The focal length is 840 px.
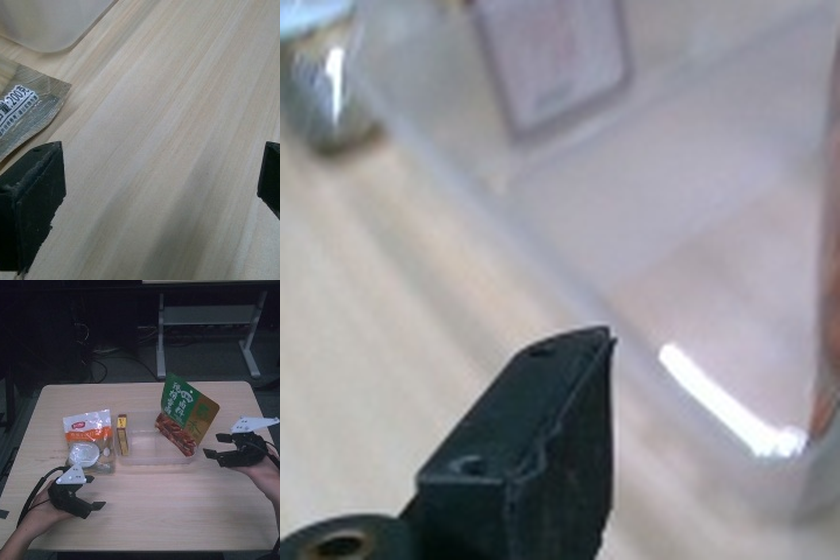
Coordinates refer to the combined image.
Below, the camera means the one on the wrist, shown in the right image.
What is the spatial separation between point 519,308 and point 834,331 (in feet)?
0.425

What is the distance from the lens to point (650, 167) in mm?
262

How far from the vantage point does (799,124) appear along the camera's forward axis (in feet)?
0.979

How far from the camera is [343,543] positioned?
0.071m

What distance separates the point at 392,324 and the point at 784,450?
155mm

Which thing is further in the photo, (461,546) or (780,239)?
(780,239)

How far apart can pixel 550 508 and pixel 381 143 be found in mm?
299

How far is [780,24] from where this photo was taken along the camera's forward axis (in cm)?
26.2

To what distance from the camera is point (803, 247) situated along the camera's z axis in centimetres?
28.2

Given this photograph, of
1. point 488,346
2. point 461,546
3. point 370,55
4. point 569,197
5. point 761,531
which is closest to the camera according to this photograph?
point 461,546

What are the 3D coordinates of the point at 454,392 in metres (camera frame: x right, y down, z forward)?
(-0.031, 0.035, 0.270)

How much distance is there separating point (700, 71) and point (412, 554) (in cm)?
20.9

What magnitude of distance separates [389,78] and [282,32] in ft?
0.360

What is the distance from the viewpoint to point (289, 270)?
320 mm

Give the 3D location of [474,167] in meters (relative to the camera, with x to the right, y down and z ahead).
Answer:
(-0.030, -0.041, 0.325)

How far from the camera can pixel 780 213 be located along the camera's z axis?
29.4cm

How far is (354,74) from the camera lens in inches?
11.76

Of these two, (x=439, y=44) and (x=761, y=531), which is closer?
(x=761, y=531)

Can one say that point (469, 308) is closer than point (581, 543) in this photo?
No

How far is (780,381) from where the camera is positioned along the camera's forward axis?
248 mm

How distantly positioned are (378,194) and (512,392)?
10.45 inches

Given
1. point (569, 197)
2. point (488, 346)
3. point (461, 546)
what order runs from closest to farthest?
point (461, 546) < point (569, 197) < point (488, 346)

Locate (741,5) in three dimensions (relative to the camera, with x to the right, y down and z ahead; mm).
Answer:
(72, -109, 328)
